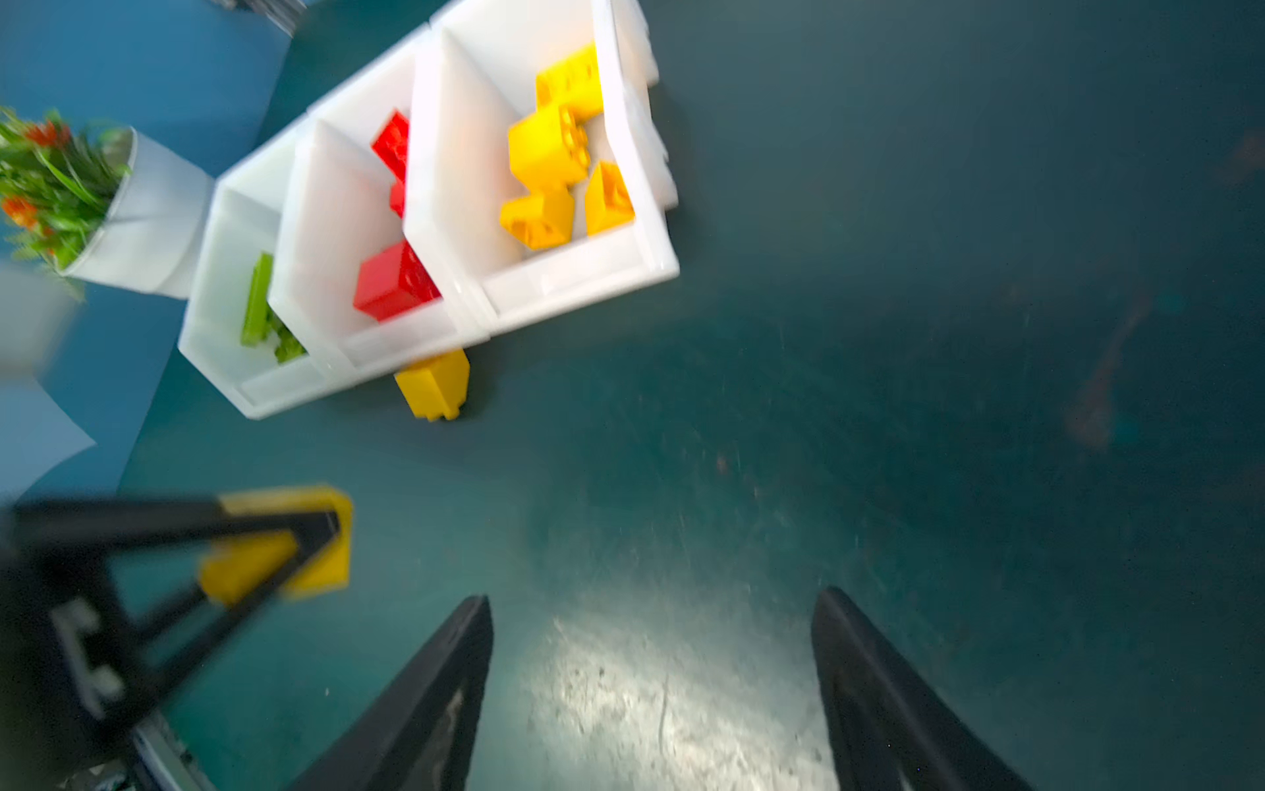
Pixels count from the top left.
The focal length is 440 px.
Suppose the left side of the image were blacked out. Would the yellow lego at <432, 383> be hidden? Yes
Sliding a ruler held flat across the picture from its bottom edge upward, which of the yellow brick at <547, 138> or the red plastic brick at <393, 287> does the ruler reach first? The red plastic brick
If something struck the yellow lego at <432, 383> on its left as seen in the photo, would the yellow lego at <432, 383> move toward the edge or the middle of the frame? The middle
